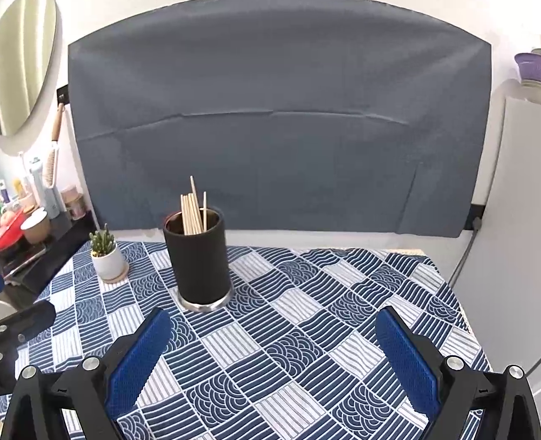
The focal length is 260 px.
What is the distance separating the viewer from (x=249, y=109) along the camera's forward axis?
0.543m

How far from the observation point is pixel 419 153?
1.831 feet

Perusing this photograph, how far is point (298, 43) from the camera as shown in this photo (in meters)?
0.465

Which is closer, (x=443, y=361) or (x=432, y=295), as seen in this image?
(x=443, y=361)

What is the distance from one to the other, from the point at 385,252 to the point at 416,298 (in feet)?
0.482

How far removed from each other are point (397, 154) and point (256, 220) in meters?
0.407

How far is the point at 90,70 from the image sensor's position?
19.12 inches

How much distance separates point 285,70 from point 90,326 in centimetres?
67.8

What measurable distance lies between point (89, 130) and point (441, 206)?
1.040 m

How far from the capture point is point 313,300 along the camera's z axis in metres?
0.473

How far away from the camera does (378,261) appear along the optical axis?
1.888 feet

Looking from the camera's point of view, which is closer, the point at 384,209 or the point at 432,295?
the point at 432,295

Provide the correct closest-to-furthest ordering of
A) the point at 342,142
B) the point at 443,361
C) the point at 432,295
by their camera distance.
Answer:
the point at 443,361 < the point at 432,295 < the point at 342,142

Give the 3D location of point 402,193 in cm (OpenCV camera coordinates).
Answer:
(35.3, -7.5, 61.5)

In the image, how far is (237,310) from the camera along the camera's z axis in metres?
0.455

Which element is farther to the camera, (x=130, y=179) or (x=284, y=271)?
(x=130, y=179)

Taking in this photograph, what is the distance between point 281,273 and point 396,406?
0.359m

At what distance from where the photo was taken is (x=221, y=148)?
59.1cm

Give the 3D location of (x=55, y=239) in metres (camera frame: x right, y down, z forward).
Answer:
(-0.629, 0.044, 0.545)

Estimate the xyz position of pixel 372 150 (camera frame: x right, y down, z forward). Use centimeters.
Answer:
(24.6, -17.1, 56.9)

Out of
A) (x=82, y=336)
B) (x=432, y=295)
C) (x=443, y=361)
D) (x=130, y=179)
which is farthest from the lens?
(x=130, y=179)

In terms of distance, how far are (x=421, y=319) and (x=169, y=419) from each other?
1.562ft

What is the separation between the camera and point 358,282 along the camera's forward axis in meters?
0.500
